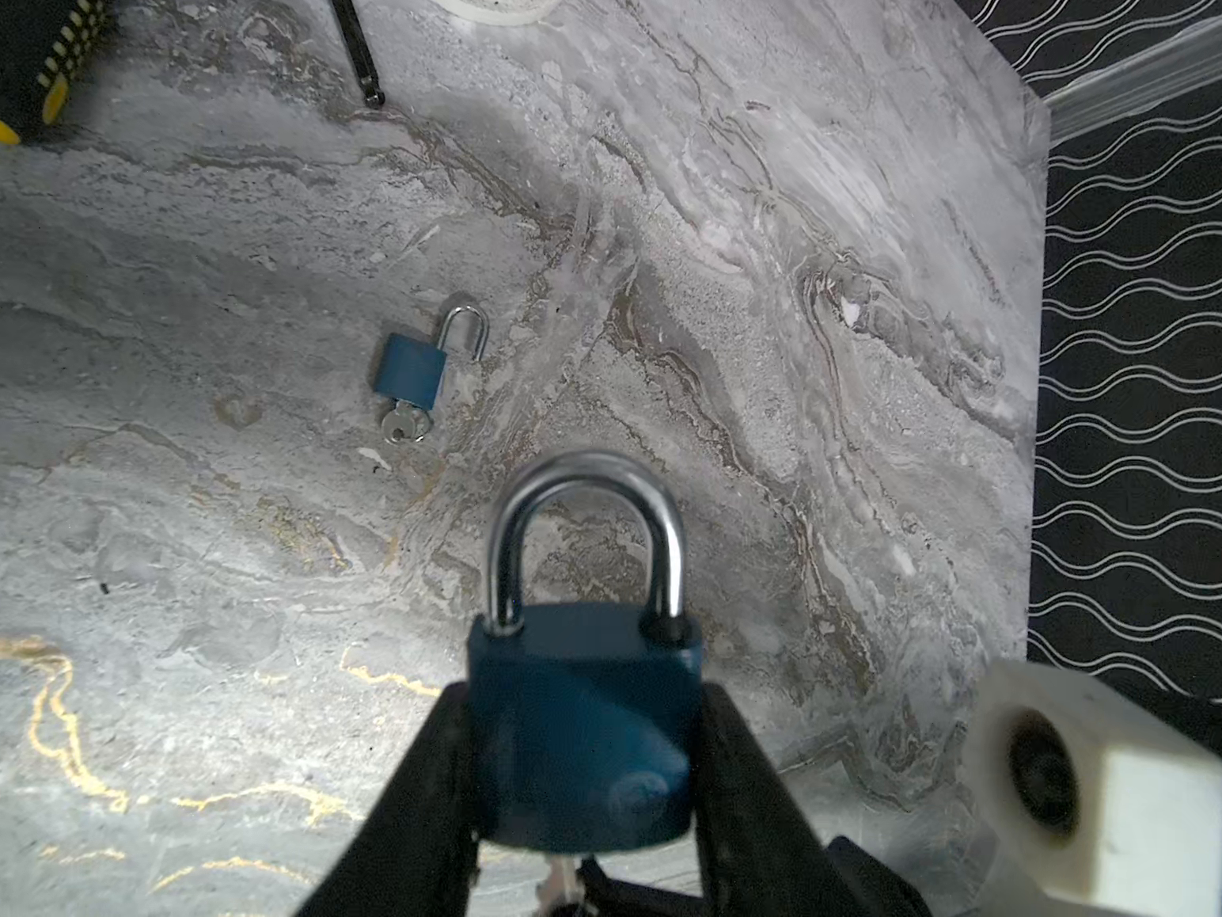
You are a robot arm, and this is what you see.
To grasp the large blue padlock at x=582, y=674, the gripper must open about 1.4 inches.
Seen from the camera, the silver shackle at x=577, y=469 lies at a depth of 3.2 inches.
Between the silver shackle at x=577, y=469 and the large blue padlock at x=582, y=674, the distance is 1.1 inches.
